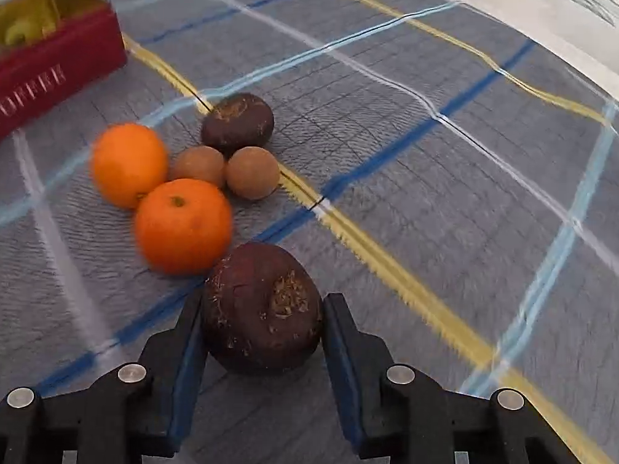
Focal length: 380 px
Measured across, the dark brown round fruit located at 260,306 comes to 3.3 cm.
